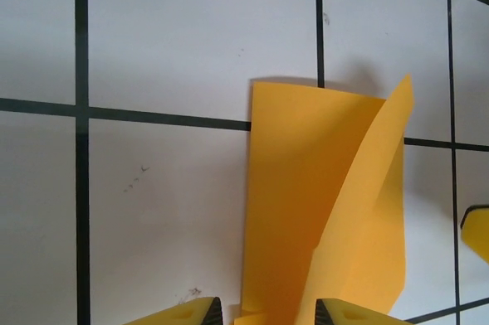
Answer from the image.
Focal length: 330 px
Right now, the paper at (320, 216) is 2.7 in from the gripper tips.
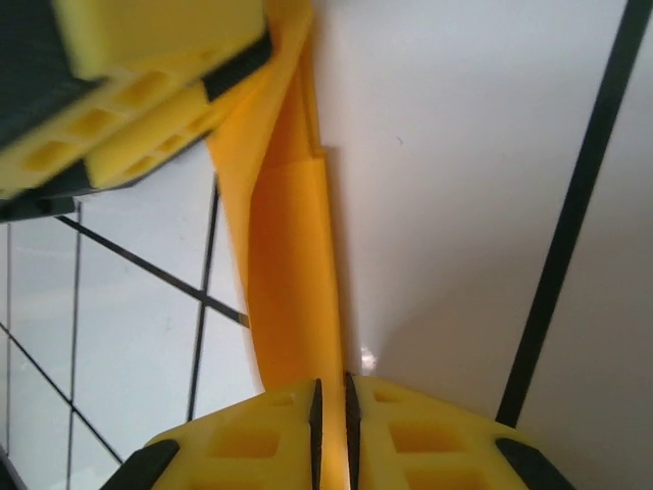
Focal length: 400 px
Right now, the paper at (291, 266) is 1.4 in from the gripper tips.
